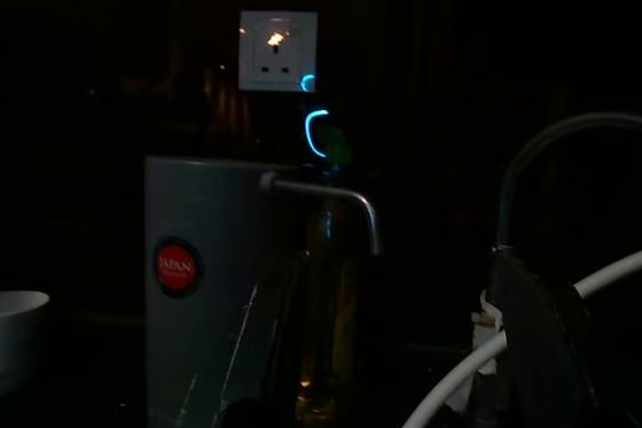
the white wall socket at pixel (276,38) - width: 8.0cm.
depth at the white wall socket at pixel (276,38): 48.2cm.
